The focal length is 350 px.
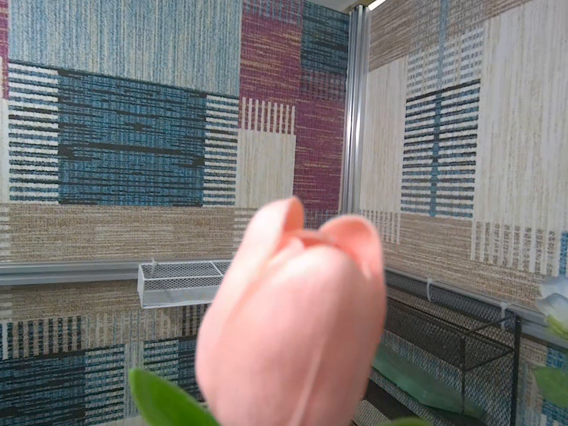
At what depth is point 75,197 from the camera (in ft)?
1.972

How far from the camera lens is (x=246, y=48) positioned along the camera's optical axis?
729mm

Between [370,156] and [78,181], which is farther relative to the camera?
[370,156]

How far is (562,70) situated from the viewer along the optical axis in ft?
1.601

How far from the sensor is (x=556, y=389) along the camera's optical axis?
37.2cm

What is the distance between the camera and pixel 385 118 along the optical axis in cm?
78.4

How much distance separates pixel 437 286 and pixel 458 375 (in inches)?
5.93

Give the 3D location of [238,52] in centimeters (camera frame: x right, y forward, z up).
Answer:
(-9.6, 72.0, 30.7)

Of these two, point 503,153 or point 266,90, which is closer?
point 503,153

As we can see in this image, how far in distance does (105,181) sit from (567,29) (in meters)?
0.732

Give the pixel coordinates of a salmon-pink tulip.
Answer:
(291, 337)

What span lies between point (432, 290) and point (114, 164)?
24.34 inches

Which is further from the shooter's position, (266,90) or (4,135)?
(266,90)

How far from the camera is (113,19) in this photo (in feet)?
1.993

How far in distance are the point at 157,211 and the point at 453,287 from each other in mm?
558

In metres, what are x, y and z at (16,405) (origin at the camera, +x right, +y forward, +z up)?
(-0.473, 0.584, -0.318)

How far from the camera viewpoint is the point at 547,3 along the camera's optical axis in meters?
0.501

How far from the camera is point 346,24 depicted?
84.1cm
